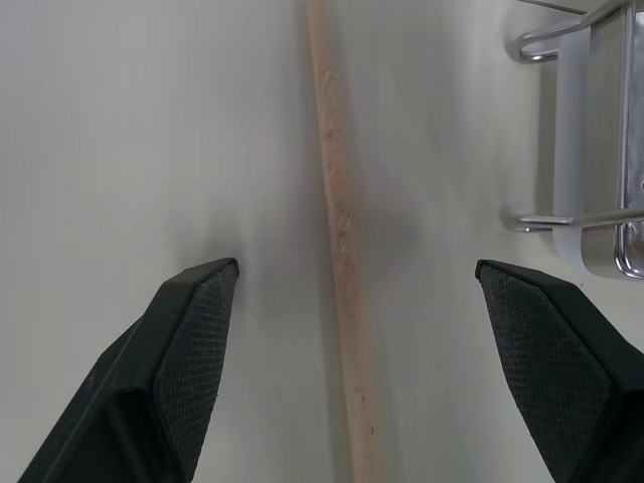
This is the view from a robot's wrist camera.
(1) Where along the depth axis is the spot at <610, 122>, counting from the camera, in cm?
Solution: 9.8 cm
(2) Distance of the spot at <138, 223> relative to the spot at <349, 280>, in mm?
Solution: 56 mm
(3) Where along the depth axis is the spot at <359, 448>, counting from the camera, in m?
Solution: 0.107 m
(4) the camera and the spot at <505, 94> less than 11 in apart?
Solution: yes
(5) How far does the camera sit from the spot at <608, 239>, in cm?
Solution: 9.5 cm
